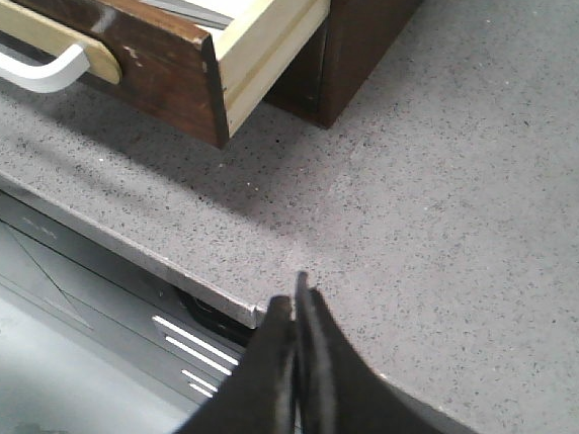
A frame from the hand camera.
| depth at the surface at <519, 312> | 35.3 cm. |
| straight-line distance the surface at <519, 312> to the surface at <123, 117> | 35.1 cm. |
| depth to the surface at <123, 117> | 43.4 cm. |
| lens-to-surface at <323, 235> distance | 37.9 cm. |
| Euclidean distance the surface at <349, 331> to the surface at <323, 235> | 7.5 cm. |
| the surface at <25, 34> distance from viewpoint | 28.4 cm. |
| deeper object, the surface at <426, 55> vs the surface at <294, 47> | The surface at <426, 55>. |
| distance camera to the surface at <349, 331> | 34.1 cm. |
